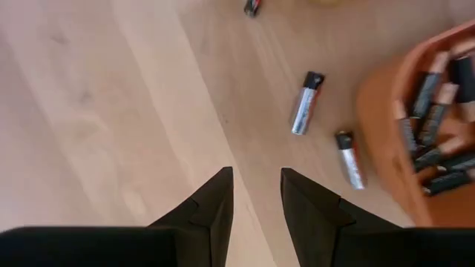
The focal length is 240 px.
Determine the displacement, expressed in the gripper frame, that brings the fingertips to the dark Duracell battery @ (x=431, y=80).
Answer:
right by 0.136 m, up by 0.033 m, forward by 0.089 m
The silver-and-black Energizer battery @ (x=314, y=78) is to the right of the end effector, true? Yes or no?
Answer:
yes
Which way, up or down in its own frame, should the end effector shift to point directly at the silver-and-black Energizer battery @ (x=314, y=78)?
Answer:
up
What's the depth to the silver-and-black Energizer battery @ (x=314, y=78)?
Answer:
0.190 m
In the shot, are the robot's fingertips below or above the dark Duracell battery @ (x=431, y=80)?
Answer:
below
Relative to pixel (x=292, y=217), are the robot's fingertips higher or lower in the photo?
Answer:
higher
